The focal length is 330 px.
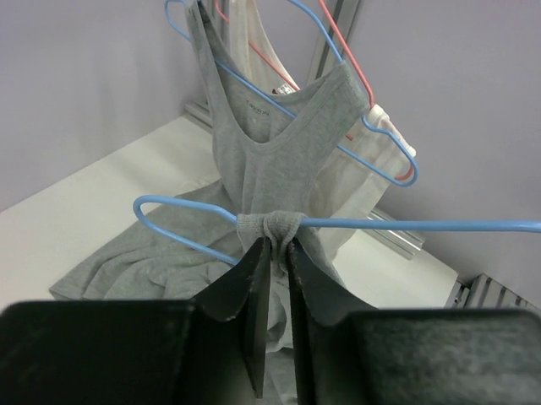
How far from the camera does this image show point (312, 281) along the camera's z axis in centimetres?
9.4

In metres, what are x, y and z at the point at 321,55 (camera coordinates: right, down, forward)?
(0.072, -0.228, 0.506)

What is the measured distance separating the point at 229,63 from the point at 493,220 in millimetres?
488

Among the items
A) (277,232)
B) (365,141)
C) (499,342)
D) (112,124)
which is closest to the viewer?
(499,342)

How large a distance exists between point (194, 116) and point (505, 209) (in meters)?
0.66

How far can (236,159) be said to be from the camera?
486mm

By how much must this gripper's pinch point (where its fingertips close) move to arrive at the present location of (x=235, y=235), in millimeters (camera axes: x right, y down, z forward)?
(-71, 40, 442)

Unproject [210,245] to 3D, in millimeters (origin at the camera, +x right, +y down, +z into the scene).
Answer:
(-115, 76, 585)

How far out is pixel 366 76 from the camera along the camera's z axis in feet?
1.72

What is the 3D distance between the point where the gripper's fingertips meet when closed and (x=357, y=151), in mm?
237

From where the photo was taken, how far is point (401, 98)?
51.5 cm

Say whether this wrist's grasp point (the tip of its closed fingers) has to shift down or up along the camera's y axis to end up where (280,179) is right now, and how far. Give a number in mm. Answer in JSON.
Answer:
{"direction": "up", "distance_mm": 49}

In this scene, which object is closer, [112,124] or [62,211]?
[62,211]

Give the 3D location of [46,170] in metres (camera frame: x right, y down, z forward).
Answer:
(-0.419, -0.059, 0.598)

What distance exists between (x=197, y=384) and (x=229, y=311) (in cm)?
2.7

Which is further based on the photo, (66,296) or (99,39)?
(99,39)

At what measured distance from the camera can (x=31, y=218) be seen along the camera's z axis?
0.57 metres

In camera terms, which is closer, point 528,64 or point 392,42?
point 528,64

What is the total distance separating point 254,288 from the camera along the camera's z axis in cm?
8.8

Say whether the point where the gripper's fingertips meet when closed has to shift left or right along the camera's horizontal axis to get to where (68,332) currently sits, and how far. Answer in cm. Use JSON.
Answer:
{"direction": "left", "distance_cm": 2.2}

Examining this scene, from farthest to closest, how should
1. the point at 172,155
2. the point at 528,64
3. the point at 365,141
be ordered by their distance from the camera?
the point at 172,155, the point at 528,64, the point at 365,141

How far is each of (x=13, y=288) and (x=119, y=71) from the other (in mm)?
405

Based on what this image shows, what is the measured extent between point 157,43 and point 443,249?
692 mm

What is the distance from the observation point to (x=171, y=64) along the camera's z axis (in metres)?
0.69

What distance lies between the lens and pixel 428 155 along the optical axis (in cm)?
54.8

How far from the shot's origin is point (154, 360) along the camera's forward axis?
0.103ft

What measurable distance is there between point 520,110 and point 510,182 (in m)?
0.12
